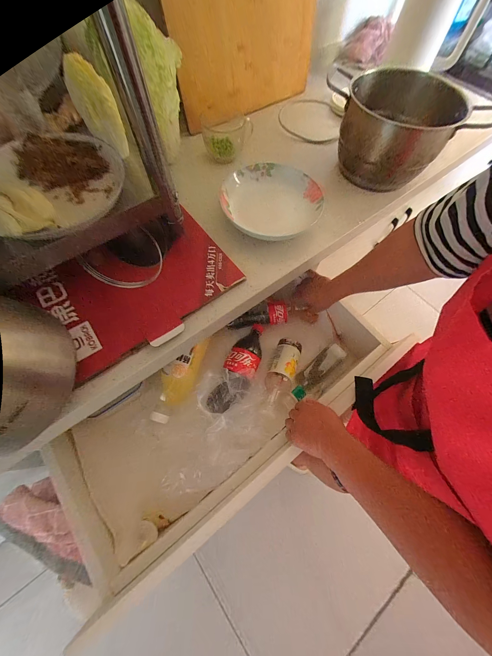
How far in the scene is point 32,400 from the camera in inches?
12.10

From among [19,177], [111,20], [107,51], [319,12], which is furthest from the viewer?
[319,12]

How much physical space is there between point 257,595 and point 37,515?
0.832 m

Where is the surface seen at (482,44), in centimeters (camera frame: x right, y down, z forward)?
(92.3, -110.8, 93.5)

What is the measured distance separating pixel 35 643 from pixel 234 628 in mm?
626

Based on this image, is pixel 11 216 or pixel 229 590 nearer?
pixel 11 216

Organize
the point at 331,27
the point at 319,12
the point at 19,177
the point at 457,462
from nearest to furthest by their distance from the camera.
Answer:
the point at 457,462 < the point at 19,177 < the point at 319,12 < the point at 331,27

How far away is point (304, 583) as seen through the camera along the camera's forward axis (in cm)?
87.0

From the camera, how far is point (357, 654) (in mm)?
736

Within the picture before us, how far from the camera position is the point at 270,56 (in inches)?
25.26

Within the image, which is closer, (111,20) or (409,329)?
(111,20)

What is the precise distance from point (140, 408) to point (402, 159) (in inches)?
30.23

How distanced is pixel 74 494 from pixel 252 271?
0.511 metres

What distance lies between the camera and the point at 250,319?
2.057 ft

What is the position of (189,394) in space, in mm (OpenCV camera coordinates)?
(-133, 156, 565)

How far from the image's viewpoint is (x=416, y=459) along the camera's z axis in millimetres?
349

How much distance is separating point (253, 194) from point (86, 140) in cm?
31.8

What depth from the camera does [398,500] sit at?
261mm

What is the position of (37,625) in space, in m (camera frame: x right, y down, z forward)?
(-0.674, 0.960, 0.773)

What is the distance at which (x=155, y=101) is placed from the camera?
435 mm

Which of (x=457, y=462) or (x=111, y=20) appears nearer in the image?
(x=457, y=462)

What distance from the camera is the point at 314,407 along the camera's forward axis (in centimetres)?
41.8

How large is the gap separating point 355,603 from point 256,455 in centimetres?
86.5
